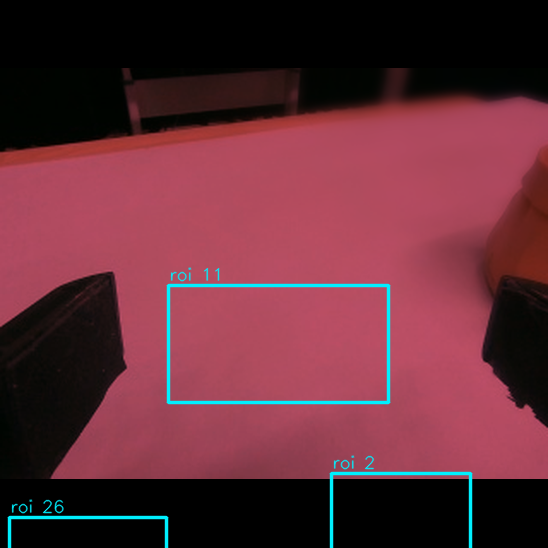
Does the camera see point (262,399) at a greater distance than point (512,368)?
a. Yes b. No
a

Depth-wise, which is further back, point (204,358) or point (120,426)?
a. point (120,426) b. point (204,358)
b

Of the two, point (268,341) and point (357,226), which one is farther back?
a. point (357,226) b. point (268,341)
a

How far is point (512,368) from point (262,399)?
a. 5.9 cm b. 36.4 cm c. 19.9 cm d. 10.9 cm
d

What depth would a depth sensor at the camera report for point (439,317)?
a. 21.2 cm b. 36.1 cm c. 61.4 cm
a

